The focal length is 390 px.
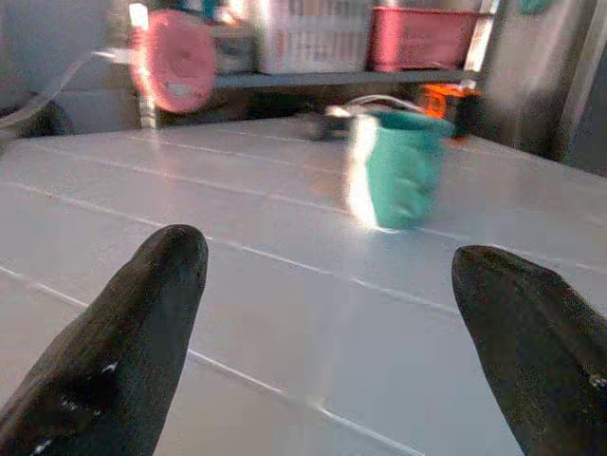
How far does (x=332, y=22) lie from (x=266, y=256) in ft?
1.916

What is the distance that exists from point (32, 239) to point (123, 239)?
7.7cm

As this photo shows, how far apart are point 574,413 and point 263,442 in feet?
0.469

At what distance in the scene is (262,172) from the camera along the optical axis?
476mm

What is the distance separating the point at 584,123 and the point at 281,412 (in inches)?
35.51

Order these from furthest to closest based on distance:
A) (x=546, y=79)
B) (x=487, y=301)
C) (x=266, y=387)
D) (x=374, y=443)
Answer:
1. (x=546, y=79)
2. (x=266, y=387)
3. (x=374, y=443)
4. (x=487, y=301)

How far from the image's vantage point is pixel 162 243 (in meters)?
0.087

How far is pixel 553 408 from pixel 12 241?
15.09 inches

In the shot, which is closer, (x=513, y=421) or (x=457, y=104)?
(x=513, y=421)

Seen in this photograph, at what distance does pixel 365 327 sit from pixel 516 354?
16.8 centimetres

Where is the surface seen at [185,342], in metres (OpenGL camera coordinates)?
(-0.027, -0.026, -0.087)

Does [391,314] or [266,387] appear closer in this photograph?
[266,387]

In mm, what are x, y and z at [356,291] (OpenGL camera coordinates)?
(36, -45, -270)

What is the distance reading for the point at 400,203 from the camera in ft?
1.031

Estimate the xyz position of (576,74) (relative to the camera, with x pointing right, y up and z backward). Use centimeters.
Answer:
(54.5, 30.7, -76.2)

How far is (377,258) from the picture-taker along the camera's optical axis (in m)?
0.308

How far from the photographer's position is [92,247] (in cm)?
31.1

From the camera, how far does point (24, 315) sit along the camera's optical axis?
23.7 centimetres

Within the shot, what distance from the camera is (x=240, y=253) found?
308 millimetres

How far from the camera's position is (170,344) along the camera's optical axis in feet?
0.250

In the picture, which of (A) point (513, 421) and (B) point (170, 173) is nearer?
(A) point (513, 421)

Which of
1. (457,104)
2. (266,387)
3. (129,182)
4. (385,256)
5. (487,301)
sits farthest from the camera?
(457,104)

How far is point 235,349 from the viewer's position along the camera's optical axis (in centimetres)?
21.8
